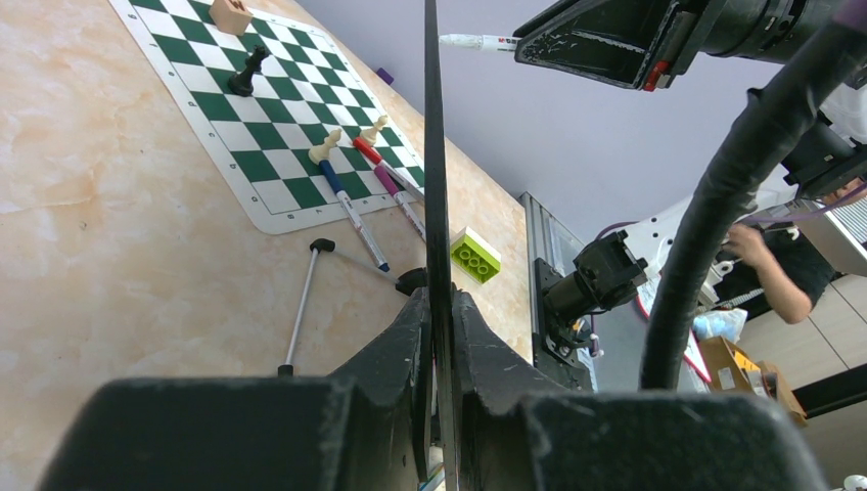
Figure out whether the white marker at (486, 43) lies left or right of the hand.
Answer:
right
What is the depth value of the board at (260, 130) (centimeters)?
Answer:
about 45.5 centimetres
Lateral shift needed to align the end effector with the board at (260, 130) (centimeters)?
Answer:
left: 18.7 centimetres
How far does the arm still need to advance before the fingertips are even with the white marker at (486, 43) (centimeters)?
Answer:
about 20.0 centimetres
